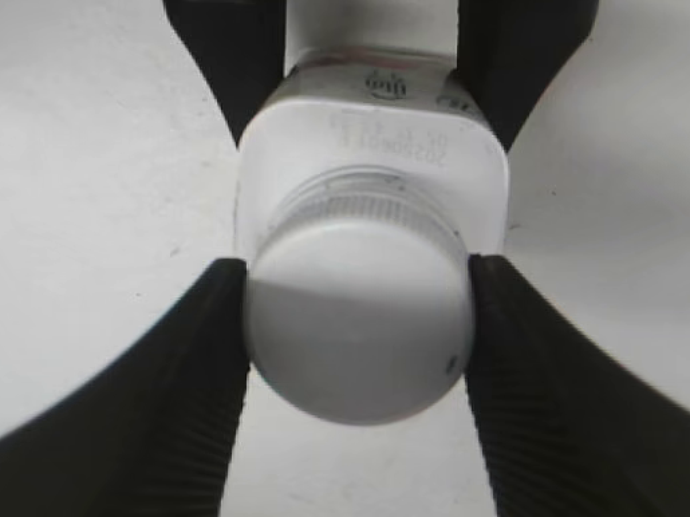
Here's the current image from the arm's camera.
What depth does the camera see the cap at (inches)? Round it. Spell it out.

four inches

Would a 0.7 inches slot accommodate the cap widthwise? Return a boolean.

false

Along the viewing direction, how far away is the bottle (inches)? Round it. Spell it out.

five inches

